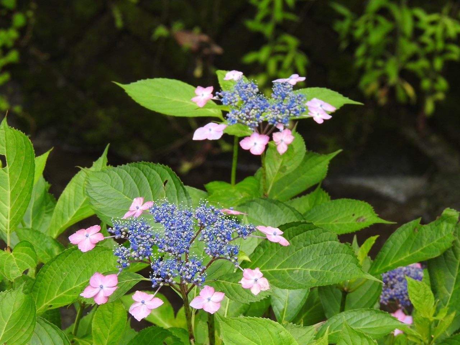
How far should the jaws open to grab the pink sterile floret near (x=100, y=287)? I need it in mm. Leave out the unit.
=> 24
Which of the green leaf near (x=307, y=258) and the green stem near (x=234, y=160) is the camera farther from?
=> green stem
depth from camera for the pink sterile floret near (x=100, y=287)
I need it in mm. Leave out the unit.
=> 473
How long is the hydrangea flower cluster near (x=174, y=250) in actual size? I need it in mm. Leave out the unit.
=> 133
